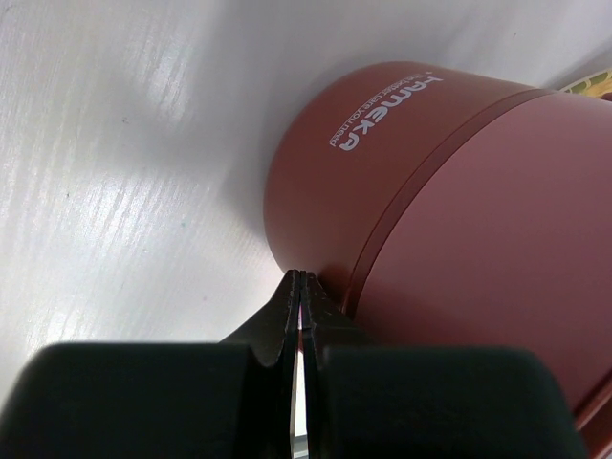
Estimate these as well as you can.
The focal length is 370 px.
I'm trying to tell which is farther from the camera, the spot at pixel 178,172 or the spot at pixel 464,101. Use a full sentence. Between the spot at pixel 464,101 and the spot at pixel 178,172, the one that lies farther from the camera is the spot at pixel 178,172.
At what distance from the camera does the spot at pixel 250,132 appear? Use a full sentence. From the lens, the spot at pixel 250,132 is about 18.3cm away.
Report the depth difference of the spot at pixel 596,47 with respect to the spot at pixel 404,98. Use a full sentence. Measured from the camera, the spot at pixel 596,47 sits behind the spot at pixel 404,98 by 14.7cm.
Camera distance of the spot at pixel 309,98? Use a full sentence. Looking through the camera, the spot at pixel 309,98 is about 19.0cm away.
